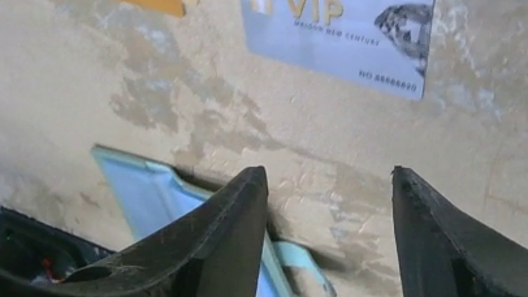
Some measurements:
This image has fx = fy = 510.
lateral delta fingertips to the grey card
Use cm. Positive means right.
+0.9
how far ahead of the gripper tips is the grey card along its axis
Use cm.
7.5
